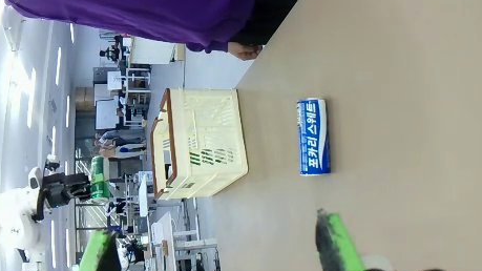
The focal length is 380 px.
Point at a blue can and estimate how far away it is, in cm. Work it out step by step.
Pixel: (311, 109)
Edges: (311, 98), (316, 174)
Apparent size = √((316 − 311)² + (174 − 98)²) = 76 px
Physical size ≈ 11.8 cm
Depth = focal length × physical size / apparent size = 380 × 11.8 / 76 = 59.0 cm
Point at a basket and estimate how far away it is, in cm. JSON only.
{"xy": [198, 157], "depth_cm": 81.5}
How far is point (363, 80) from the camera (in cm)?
50.9
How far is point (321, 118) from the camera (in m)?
0.58
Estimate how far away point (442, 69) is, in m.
0.37
